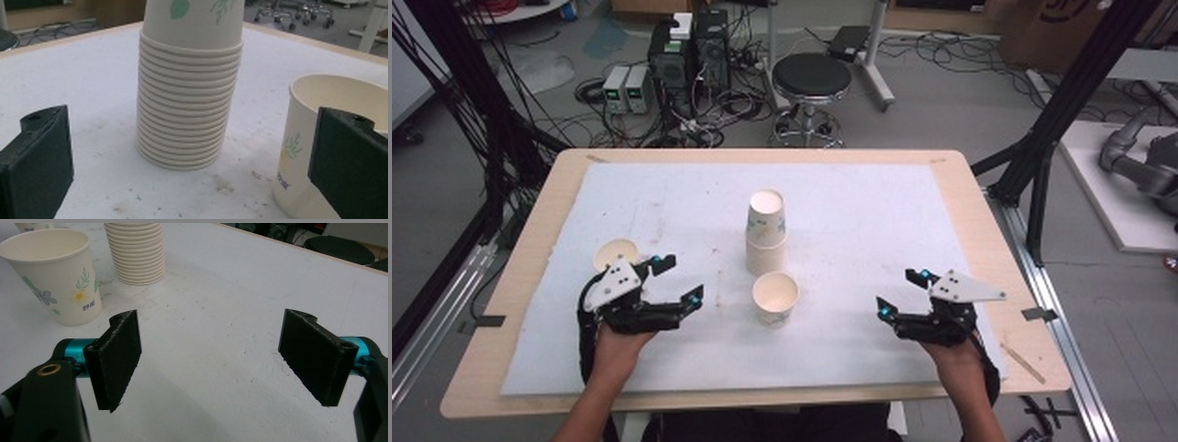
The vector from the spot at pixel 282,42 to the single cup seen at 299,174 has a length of 40.8 cm.
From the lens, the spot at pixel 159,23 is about 20.4 cm away.
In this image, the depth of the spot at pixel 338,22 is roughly 370.6 cm.
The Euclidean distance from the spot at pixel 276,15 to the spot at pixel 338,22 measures 76.4 cm.
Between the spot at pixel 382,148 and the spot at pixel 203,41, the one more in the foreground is the spot at pixel 382,148.
